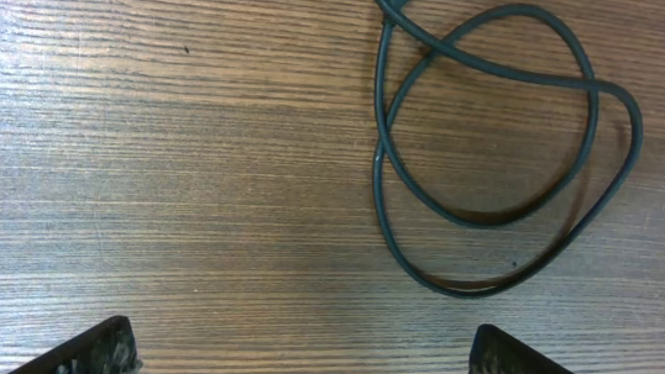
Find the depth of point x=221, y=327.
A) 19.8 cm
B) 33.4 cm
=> A
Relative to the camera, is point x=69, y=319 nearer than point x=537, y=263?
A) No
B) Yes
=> B
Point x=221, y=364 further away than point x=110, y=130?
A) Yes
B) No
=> A
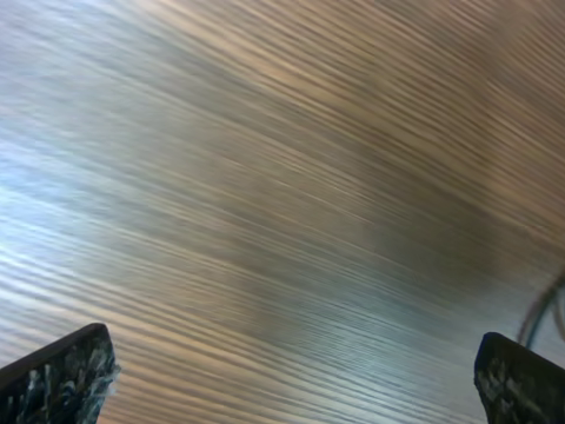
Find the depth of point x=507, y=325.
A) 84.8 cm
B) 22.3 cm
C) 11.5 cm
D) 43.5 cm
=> B
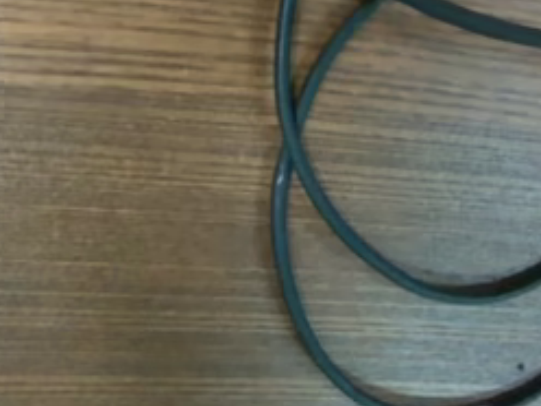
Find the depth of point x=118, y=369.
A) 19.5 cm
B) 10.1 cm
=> A
